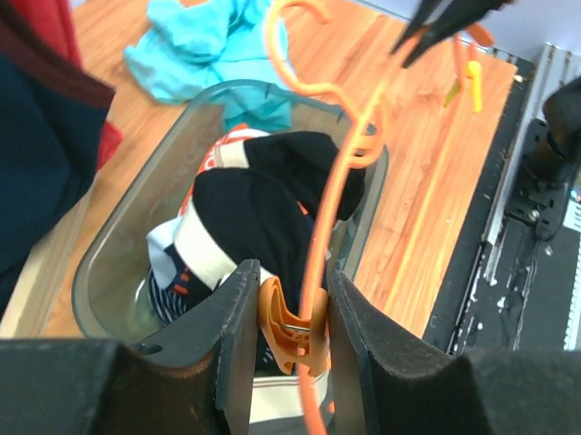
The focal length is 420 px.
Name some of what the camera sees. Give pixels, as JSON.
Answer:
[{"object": "orange clip", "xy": [294, 325]}]

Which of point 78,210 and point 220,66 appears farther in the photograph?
point 220,66

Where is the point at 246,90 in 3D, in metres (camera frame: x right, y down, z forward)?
(-0.057, -0.164, 0.545)

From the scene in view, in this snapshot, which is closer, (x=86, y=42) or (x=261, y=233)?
(x=261, y=233)

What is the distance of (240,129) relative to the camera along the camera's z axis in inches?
20.95

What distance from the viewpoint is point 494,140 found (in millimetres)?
649

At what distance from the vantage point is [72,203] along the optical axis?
43.0 centimetres

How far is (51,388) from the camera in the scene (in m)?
0.032

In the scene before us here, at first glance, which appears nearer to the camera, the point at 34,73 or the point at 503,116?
the point at 34,73

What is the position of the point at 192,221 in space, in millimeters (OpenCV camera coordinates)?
(-93, 4, 402)

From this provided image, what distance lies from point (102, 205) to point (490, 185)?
532 millimetres

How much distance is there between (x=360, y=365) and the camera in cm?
7.1

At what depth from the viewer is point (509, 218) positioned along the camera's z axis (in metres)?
0.562

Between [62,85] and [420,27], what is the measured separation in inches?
11.60

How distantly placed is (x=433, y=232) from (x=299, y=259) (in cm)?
21.3

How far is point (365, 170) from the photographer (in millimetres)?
510

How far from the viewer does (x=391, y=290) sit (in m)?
0.501

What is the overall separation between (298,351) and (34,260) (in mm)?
392
